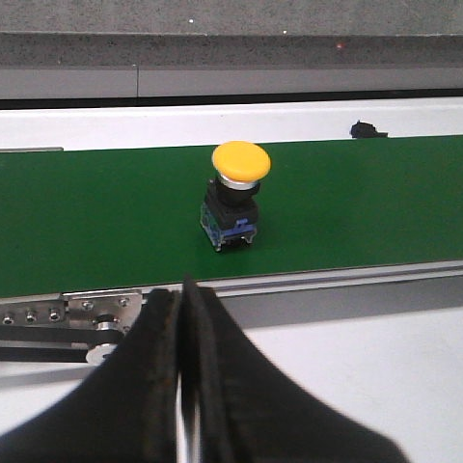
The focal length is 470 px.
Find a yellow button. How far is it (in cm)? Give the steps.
Location: (242, 161)
Endpoints: (212, 161), (270, 161)
Size in the image = 270 - 212 = 58 px
Real size: about 3.7 cm
Distance from the camera = focal length * real size / size in the image = 470 * 3.7 / 58 = 30.0 cm
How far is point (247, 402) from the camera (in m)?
0.068
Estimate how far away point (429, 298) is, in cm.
41.5
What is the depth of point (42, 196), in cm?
37.2
